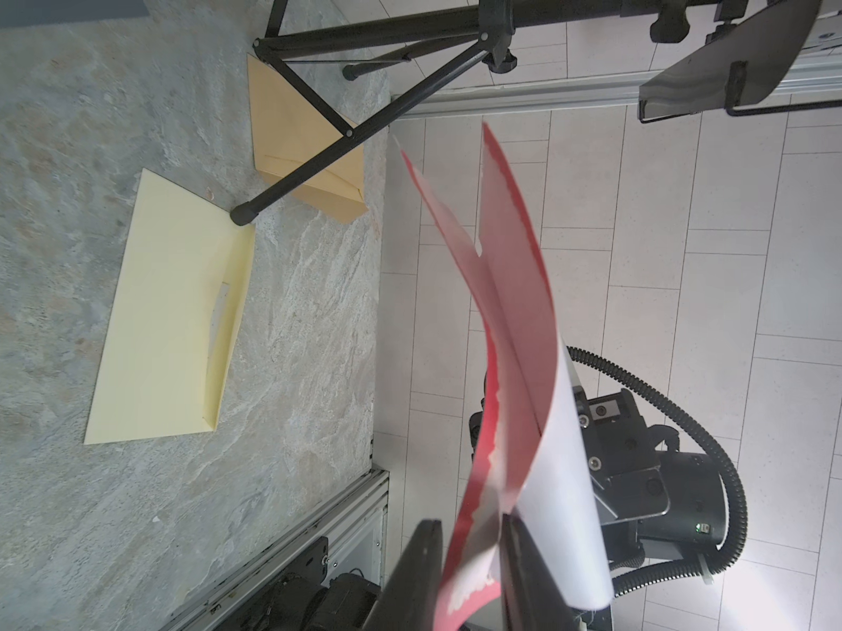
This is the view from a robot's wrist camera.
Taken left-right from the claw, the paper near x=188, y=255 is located 27.6 cm to the left.
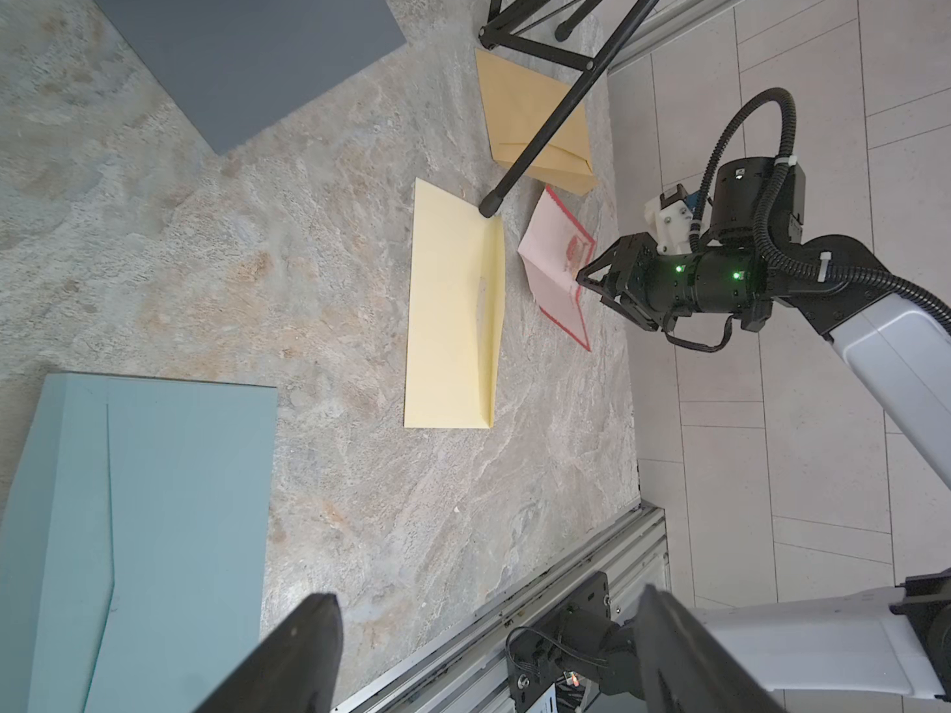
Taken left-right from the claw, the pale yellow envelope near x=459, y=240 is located 3.2 cm to the left.
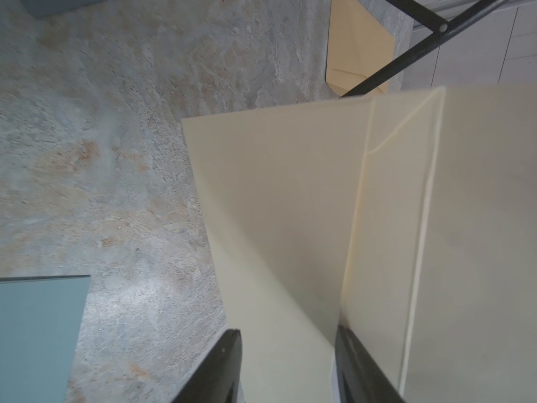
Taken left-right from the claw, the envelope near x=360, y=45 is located 10.9 cm to the right.
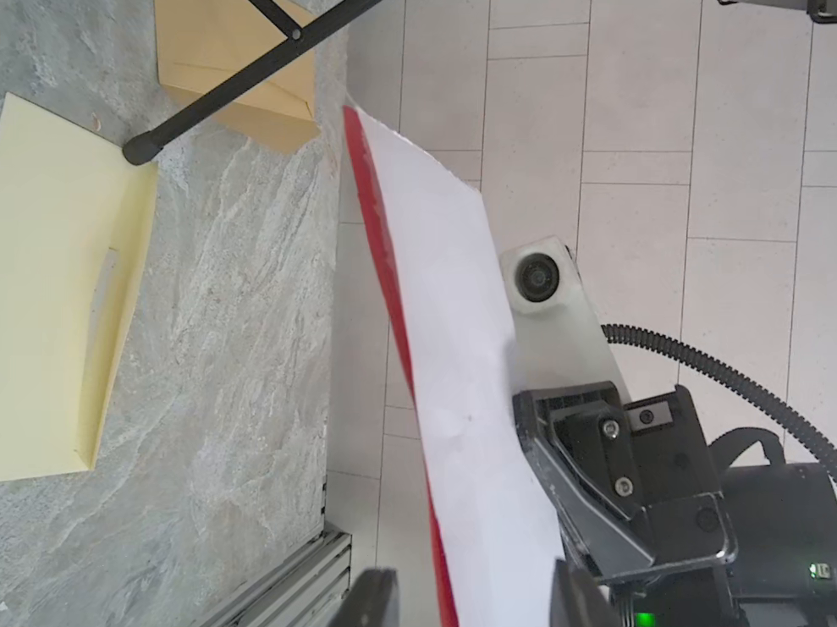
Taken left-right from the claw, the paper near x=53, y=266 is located 28.1 cm to the left.
